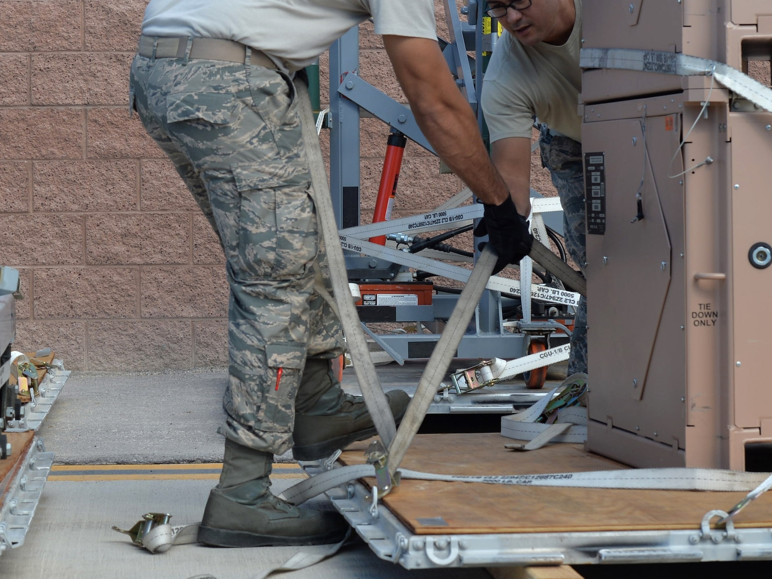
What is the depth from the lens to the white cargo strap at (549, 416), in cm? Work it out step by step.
Edges: (501, 419), (587, 419)
True span across the view ~ 28.6 cm
Span in the image = 587 - 501 = 86 px
Focal length ~ 2270 px
Depth = focal length * true span / span in the image = 2270 * 28.6 / 86 = 754.9 cm
